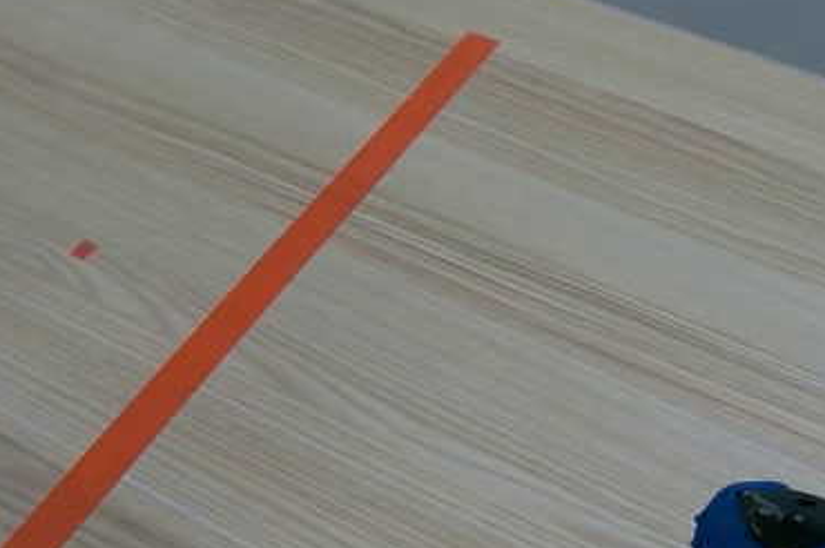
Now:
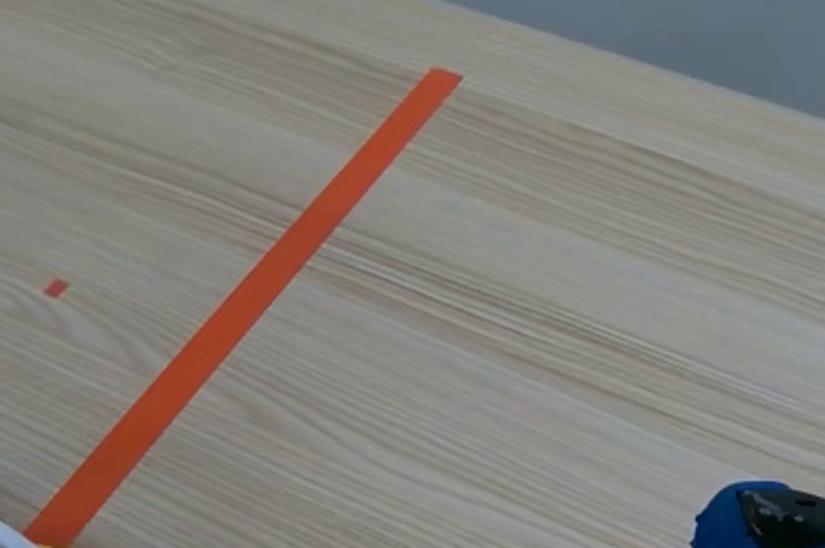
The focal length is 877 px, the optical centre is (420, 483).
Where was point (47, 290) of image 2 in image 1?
[75, 252]
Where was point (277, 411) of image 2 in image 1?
[305, 379]
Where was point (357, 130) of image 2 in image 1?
[391, 95]
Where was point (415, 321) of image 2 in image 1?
[446, 292]
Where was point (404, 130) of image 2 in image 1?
[439, 96]
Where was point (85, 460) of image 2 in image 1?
[111, 423]
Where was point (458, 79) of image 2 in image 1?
[493, 44]
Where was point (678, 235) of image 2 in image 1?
[717, 209]
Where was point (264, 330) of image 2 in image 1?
[293, 297]
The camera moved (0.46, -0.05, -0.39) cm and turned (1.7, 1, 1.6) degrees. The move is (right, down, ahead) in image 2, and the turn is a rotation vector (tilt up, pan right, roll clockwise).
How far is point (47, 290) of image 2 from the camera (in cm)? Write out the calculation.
Match in image 1: (75, 252)
Lens distortion: small
Without the rotation = (75, 252) rotated by (-1.7, -1, -1.6) degrees = (54, 288)
Parallax in x = 54 - 47 = 7 px, too small to triangulate
Depth ≈ 40.2 cm
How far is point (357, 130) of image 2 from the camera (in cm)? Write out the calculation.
Match in image 1: (391, 95)
Lens distortion: small
Without the rotation = (391, 95) rotated by (-1.7, -1, -1.6) degrees = (366, 127)
Parallax in x = 366 - 357 = 9 px, too small to triangulate
Depth ≈ 46.3 cm
